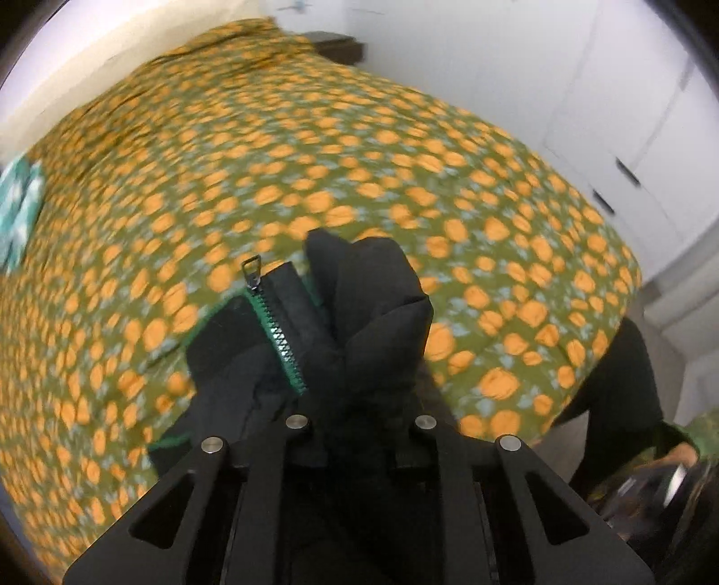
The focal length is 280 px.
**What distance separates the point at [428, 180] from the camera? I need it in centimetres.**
47.2 centimetres

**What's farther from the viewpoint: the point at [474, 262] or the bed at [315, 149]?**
The bed at [315, 149]

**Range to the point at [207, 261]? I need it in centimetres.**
38.8 centimetres

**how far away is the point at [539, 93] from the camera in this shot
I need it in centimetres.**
73.0 centimetres

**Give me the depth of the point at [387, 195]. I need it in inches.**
17.8 inches

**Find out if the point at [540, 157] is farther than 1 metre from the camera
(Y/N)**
N

